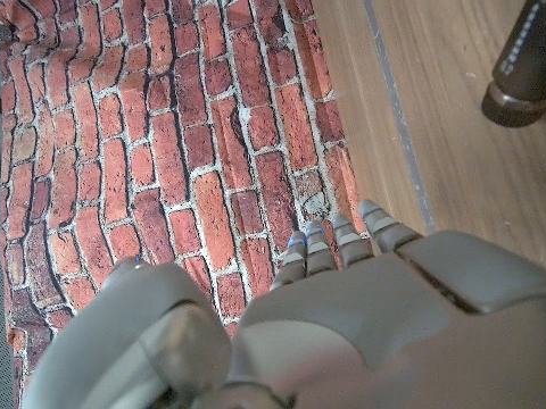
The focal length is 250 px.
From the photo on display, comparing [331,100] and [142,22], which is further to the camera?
[142,22]

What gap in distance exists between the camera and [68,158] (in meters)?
0.610

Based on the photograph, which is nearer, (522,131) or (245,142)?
(522,131)

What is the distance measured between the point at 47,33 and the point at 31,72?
0.160 m

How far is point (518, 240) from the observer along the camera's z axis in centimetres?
13.5

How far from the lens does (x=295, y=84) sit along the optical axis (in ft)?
1.797

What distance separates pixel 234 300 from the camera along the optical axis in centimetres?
51.1

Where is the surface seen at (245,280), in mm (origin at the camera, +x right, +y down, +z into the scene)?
(-56, 141, 510)

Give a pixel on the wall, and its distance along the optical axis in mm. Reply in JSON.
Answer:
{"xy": [148, 148], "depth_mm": 550}

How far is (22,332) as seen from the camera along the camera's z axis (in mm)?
580

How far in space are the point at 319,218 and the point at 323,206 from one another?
25 mm

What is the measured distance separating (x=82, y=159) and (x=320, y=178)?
544 mm

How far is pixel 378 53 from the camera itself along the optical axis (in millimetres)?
270

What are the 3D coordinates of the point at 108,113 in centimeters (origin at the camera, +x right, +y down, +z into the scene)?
(-37.7, -19.2, 59.6)

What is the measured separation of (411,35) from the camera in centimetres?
20.1

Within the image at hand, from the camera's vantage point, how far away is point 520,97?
96 millimetres

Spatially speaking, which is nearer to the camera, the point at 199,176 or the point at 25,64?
the point at 199,176

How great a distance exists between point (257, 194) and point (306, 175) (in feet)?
0.348
